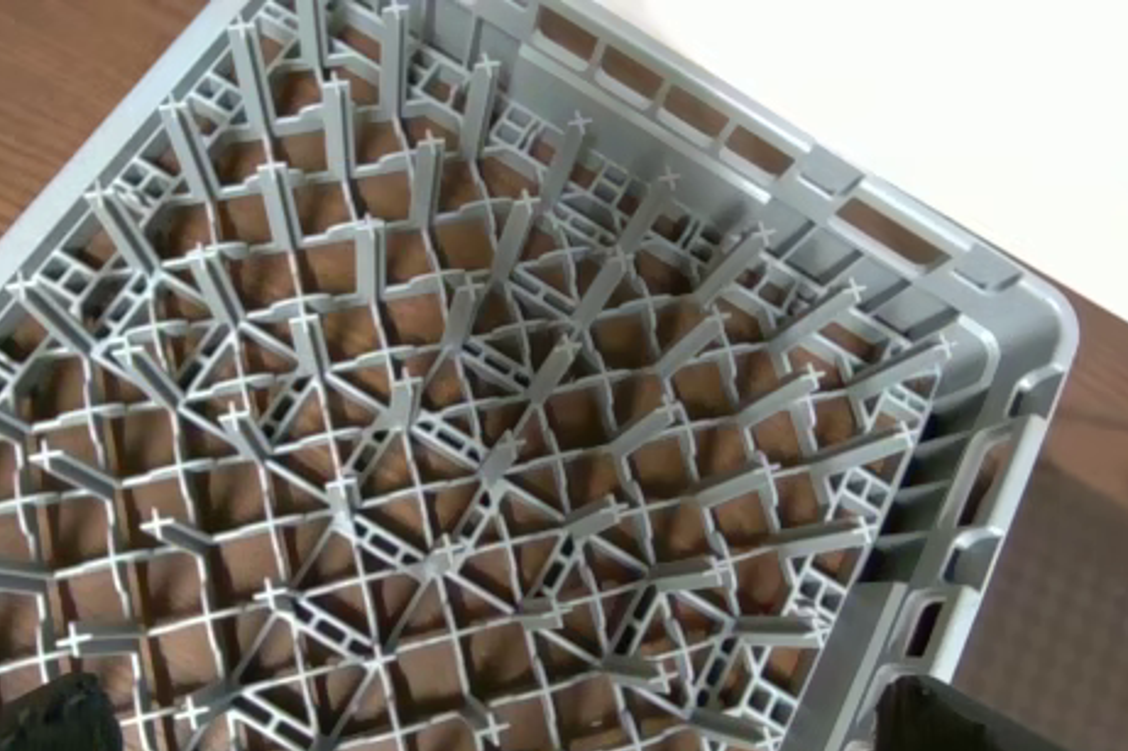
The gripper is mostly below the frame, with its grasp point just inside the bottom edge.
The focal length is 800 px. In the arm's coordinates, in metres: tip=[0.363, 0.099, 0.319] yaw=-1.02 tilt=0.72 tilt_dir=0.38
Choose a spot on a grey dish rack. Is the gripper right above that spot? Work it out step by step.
Grey dish rack: pixel (453, 426)
Where the gripper would land: (387, 665)
Offset right in the image ≈ 0.031 m
Offset up in the image ≈ 0.127 m
Image right, in the arm's axes = (cos(yaw), sin(yaw)) = (cos(-1.02), sin(-1.02)) = (0.523, -0.852)
Image up, in the arm's axes = (-sin(yaw), cos(yaw)) = (0.852, 0.523)
Move = offset right × image right + offset up × image up = 0.031 × (0.523, -0.852) + 0.127 × (0.852, 0.523) = (0.124, 0.040) m
Goal = tip + move = (0.363, 0.099) + (0.124, 0.040) = (0.487, 0.139) m
Length of the move = √(0.124² + 0.040²) = 0.130 m
Lined up (within 0.02 m)? 0.130 ≥ 0.02, so no
